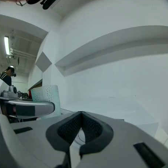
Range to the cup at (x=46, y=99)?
Around 0.109 m
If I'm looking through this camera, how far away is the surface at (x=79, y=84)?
Around 0.583 m
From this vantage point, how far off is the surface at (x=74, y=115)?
Around 0.089 m
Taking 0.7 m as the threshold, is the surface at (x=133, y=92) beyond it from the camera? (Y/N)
N
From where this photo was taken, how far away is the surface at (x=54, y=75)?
Around 0.635 m
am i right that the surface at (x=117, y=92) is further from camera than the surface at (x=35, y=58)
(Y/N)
N
